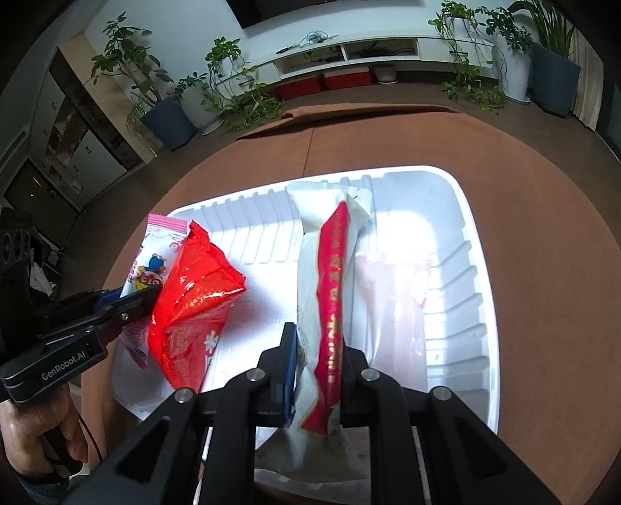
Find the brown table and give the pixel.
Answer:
(543, 194)

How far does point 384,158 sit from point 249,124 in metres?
1.744

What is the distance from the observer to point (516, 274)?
11.7 cm

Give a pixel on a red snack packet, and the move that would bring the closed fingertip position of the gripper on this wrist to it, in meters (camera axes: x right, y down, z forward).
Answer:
(193, 303), offset (-0.073, -0.016, 0.003)

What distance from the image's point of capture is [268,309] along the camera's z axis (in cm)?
16.3

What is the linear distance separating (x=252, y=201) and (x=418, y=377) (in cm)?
17.5

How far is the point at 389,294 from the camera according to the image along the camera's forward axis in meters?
0.141

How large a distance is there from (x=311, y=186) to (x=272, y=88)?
6.279 ft

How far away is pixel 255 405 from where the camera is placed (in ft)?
0.221

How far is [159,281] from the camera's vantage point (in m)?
0.156

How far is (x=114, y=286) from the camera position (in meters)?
0.258

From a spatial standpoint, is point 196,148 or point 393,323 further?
point 196,148

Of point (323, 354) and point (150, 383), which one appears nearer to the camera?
point (323, 354)

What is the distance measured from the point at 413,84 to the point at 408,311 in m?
1.863

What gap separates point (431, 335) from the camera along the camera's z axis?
12.0 cm

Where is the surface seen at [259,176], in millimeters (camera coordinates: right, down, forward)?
(-59, -105, 252)

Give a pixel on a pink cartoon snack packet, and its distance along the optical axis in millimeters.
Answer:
(155, 248), 156 millimeters

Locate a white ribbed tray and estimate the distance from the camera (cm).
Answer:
(477, 241), 10.9 cm

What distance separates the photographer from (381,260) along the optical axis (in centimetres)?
15.3

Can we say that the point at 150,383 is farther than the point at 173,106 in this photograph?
No

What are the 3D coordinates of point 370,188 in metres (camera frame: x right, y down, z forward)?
(0.042, -0.058, 0.161)
